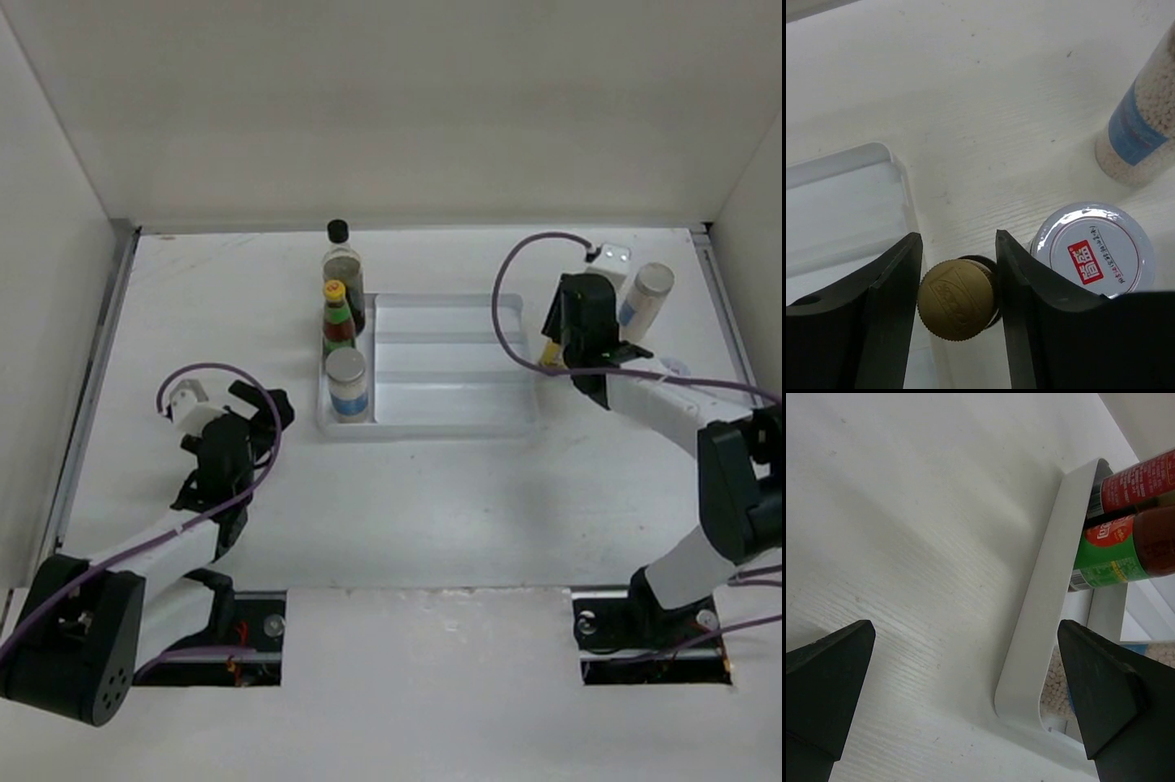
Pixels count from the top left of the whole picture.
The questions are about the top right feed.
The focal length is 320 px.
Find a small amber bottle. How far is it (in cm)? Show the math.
Position in the image: (955, 301)
Edges: (955, 259), (961, 340)
Apparent span = sqrt((961 - 955)**2 + (340 - 259)**2) = 81 px
Real span ~ 2.6 cm
Depth = focal length * real span / apparent span = 320 * 2.6 / 81 = 10.3 cm
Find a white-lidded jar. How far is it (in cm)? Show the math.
Position in the image: (1093, 247)
Edges: (1049, 216), (1153, 281)
Apparent span = sqrt((1153 - 1049)**2 + (281 - 216)**2) = 123 px
Real span ~ 5.9 cm
Depth = focal length * real span / apparent span = 320 * 5.9 / 123 = 15.3 cm
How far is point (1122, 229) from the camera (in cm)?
16.3
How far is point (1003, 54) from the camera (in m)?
0.31
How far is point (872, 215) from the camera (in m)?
0.28
